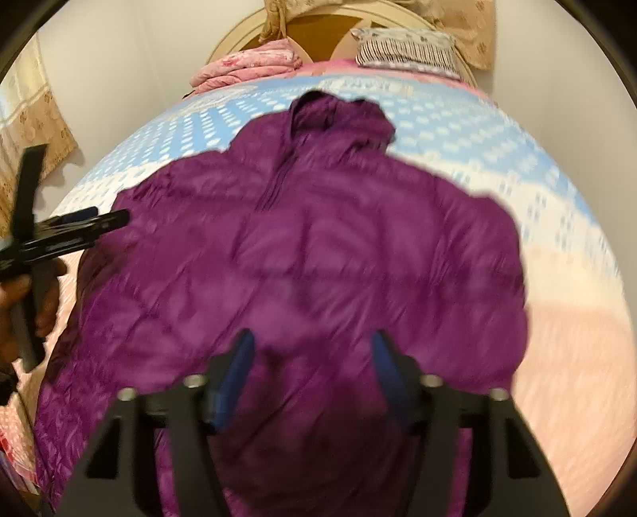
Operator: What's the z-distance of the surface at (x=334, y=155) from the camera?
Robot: Estimated at 249 millimetres.
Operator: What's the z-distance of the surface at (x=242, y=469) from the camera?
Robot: Estimated at 97 millimetres.
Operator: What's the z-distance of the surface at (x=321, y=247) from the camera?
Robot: Estimated at 181 millimetres.
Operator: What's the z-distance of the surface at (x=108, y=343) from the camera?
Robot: Estimated at 139 millimetres.
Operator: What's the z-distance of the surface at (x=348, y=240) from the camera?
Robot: Estimated at 184 millimetres.
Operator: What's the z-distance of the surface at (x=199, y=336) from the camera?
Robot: Estimated at 148 millimetres.
